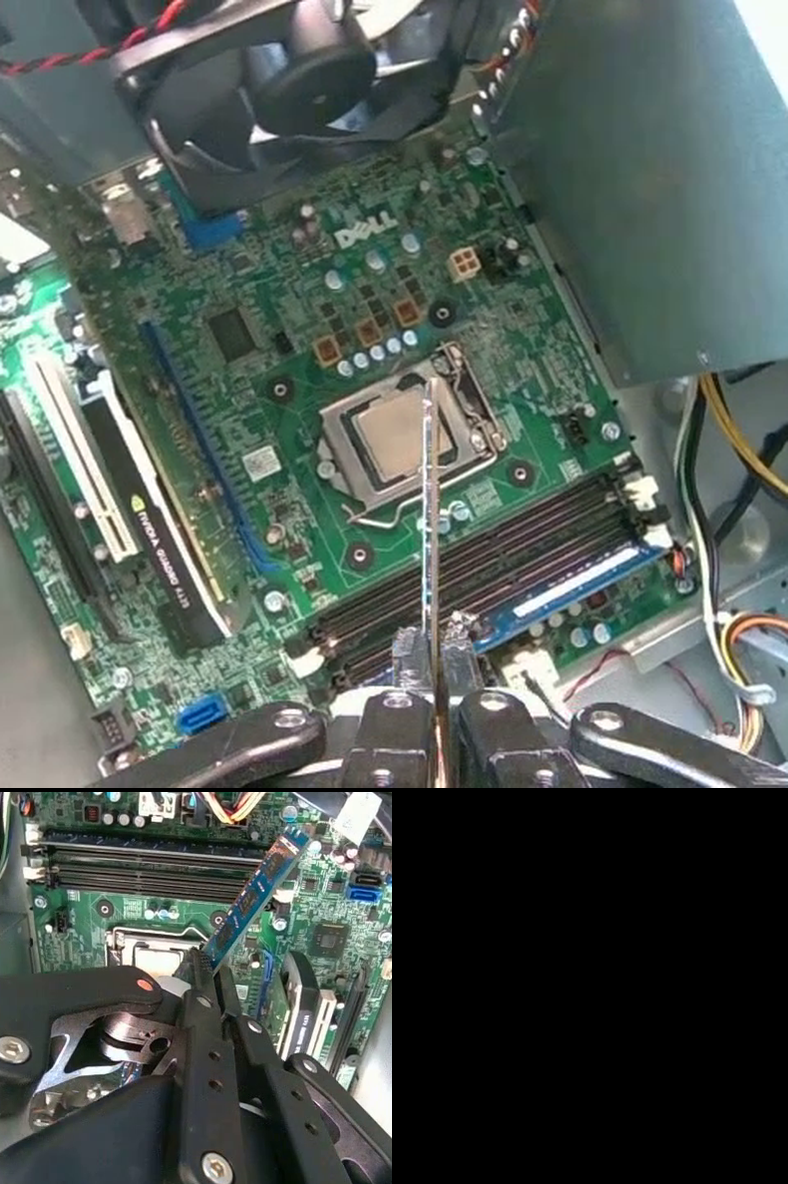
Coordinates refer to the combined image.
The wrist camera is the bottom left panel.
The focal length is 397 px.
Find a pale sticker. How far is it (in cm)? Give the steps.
Location: (357, 813)
Edge pixels: (343, 805), (372, 821)
Size in the image = √((372 - 343)² + (821 - 805)²) = 33 px
Real size ≈ 1.4 cm
Distance from the camera = focal length · real size / size in the image = 397 · 1.4 / 33 = 16.8 cm
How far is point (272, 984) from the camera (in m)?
0.248
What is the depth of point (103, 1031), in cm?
11.3
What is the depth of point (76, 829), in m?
0.235
